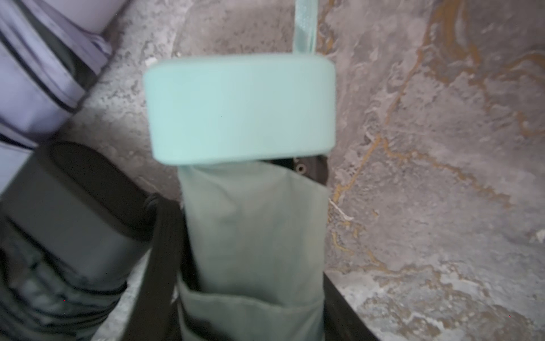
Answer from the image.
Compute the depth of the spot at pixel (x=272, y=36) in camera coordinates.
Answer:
7.8 cm
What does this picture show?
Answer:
It is a blurry close-up, taken from above, of several folded fabric items that look like compact umbrellas, with dark gripper fingers at the bottom edge.
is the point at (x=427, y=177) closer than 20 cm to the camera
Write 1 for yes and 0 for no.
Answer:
1
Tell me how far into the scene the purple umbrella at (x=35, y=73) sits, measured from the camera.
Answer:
6.5 cm
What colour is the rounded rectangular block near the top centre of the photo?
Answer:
It is a pale mint green.
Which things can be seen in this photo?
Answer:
There are folded fabric items that look like umbrellas, a block-like end piece with a strap, dark gripper fingers and a veined stone-like surface.
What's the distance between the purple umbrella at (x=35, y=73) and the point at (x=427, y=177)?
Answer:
16.2 cm
